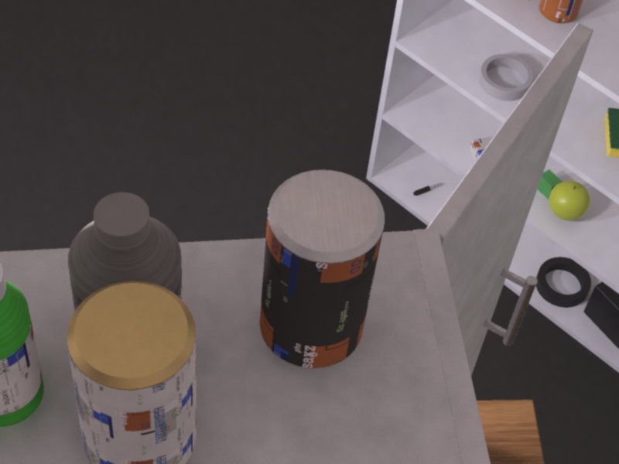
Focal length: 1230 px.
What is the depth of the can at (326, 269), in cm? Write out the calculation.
True size ≈ 6.4 cm
Edge pixels: (264, 265), (374, 273)
Size in the image = √((374 - 264)² + (273 - 265)²) = 110 px
Distance from the camera = focal length · true size / size in the image = 1230 · 6.4 / 110 = 71.6 cm
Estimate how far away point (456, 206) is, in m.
0.855
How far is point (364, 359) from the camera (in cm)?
77.5
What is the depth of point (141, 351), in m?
0.625
